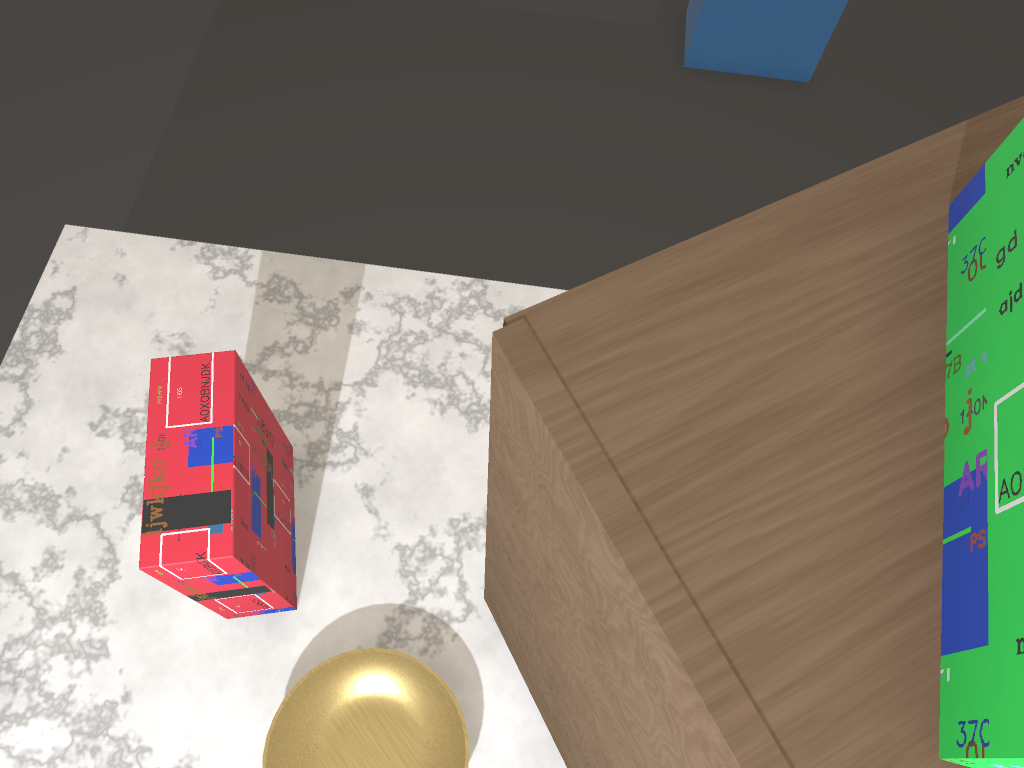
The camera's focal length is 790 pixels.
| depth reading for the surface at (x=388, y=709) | 27.0 in |
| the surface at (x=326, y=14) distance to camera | 81.3 in |
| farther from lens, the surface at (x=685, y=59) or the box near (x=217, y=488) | the surface at (x=685, y=59) |
